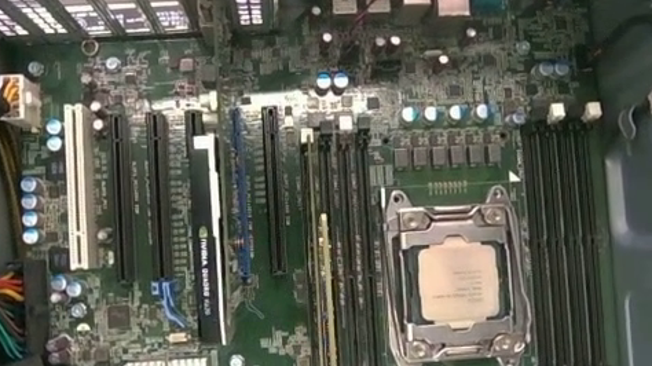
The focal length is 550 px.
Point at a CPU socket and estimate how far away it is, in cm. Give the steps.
Location: (454, 288)
Opposite edges: (449, 206), (461, 359)
Span in the image = √((461 - 449)² + (359 - 206)²) = 153 px
True span ≈ 8.2 cm
Depth = focal length · true span / span in the image = 550 · 8.2 / 153 = 29.5 cm
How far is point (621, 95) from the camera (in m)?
0.290
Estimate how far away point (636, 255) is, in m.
0.286
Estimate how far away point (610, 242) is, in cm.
30.5
